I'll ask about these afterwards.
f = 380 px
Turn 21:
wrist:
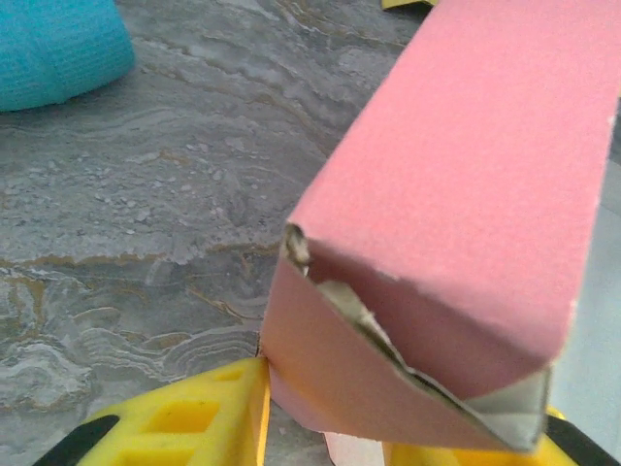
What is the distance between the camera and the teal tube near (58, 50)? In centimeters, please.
It's roughly 14.8 centimetres from the lens.
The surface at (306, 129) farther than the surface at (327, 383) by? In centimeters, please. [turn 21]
Close to 13.8 centimetres.
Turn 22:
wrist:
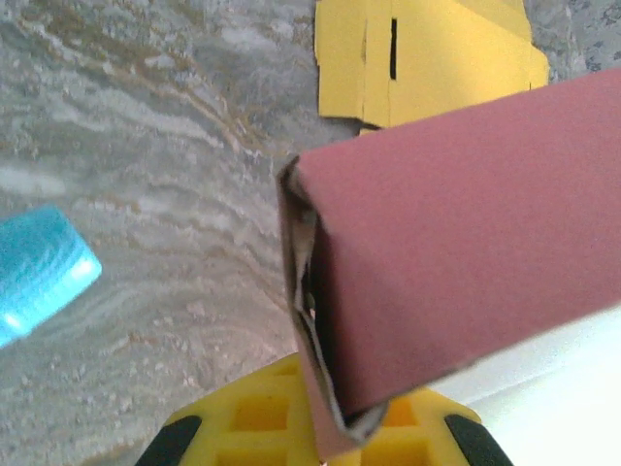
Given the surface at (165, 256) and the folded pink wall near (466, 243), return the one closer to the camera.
I'd say the folded pink wall near (466, 243).
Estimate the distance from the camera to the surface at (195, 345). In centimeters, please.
Approximately 21.2 centimetres.
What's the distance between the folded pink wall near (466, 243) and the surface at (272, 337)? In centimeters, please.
It's about 20.1 centimetres.
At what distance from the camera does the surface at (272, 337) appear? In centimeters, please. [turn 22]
That's 23.7 centimetres.
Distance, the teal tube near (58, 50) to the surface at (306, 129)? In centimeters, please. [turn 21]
11.4 centimetres
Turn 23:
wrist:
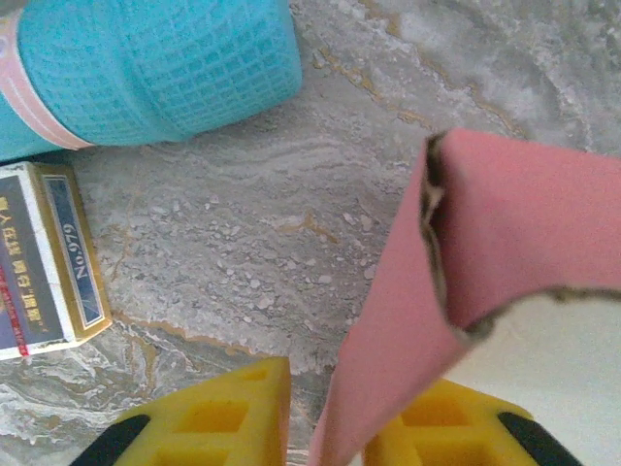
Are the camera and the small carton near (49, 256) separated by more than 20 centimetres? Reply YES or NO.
NO
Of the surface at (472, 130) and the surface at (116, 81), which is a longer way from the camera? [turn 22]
The surface at (116, 81).
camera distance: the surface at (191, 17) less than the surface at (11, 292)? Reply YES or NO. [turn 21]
NO
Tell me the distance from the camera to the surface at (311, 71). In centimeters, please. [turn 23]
12.3 centimetres or so.
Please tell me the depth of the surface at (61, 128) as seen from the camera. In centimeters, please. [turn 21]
That's 17.3 centimetres.
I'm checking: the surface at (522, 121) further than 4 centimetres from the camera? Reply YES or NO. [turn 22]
YES
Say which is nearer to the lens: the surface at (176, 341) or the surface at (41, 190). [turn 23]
Looks like the surface at (41, 190).
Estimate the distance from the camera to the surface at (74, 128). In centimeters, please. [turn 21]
17.4 centimetres, roughly.
